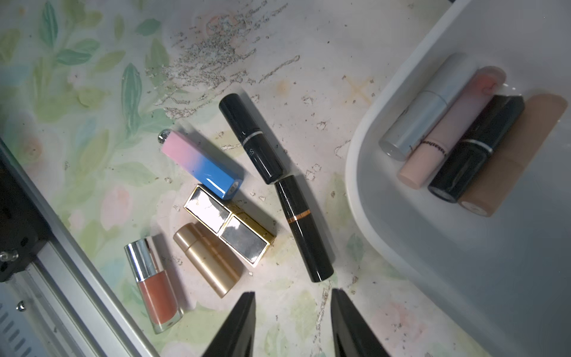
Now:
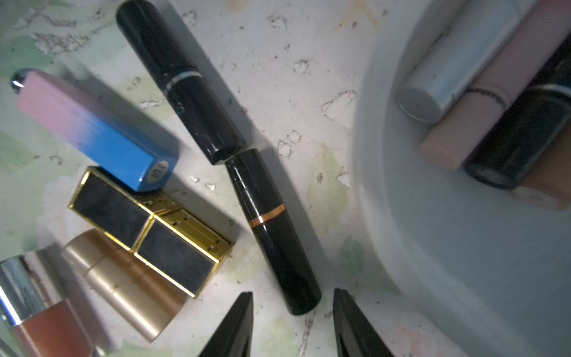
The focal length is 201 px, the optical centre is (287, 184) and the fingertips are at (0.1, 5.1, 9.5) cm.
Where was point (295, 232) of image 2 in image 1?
[317, 229]
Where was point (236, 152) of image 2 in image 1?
[281, 177]
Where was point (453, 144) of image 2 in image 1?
[414, 174]
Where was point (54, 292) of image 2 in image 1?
[160, 264]
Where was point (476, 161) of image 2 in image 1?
[432, 185]
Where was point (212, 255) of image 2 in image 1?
[265, 239]
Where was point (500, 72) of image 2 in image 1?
[439, 133]
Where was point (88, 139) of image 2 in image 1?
[197, 168]
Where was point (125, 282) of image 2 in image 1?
[208, 256]
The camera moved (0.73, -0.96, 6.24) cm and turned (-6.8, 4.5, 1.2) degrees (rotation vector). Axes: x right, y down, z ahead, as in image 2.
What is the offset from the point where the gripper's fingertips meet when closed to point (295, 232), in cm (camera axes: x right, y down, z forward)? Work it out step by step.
Same point in image 1: (317, 229)
Lens distortion: small, but non-square pixels can throw off triangulation
Depth by eye ≈ 10.4 cm
Right of the camera = (x - centre x) * depth / focal length = (295 - 287) * 10.4 / 201 = 0.4 cm
Down from the camera = (y - centre y) * depth / focal length = (232 - 184) * 10.4 / 201 = 2.5 cm
From the fingertips = (right, down, depth) - fingertips = (0.4, 2.5, 10.4) - (0.1, 5.1, 9.5) = (0.3, -2.6, 0.9) cm
Is that point where the fingertips would close? no
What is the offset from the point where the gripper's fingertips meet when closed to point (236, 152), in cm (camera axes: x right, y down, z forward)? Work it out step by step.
Same point in image 1: (281, 177)
Lens distortion: small
With the camera's turn undone = (281, 177) rotated by (6.8, -4.5, -1.2) degrees = (265, 153)
Disparity in x = 265 - 236 = 29 px
Pixels from centre = 265 - 287 = -22 px
Depth = (focal length * move right - pixels from centre * move ahead) / disparity = (201 * 0.73 - (-22) * 6.24) / 29 = (146.73 - (-137.28)) / 29 = 284.01 / 29 = 9.8 cm
Right of the camera ≈ -2.5 cm
Down from the camera ≈ -1.4 cm
From the fingertips = (right, down, depth) - fingertips = (-2.5, -1.4, 9.8) - (0.1, 5.1, 9.5) = (-2.6, -6.5, 0.3) cm
Is that point where the fingertips would close? no
